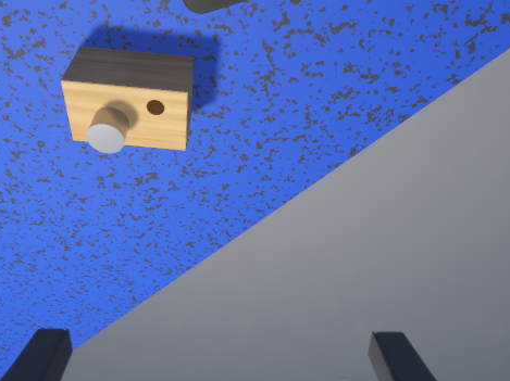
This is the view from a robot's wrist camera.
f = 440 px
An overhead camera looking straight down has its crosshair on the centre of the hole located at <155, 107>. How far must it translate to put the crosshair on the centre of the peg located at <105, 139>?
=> approx. 0.029 meters
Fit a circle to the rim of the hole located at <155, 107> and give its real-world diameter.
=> approx. 0.010 meters
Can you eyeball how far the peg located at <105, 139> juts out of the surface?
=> approx. 0.016 meters
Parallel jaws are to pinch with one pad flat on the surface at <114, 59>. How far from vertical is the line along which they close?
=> approx. 90°
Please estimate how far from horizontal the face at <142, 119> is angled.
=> approx. 0°
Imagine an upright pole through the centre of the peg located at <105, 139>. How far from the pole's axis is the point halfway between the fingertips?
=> approx. 0.072 meters
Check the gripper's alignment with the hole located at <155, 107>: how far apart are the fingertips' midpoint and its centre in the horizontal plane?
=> approx. 0.044 meters
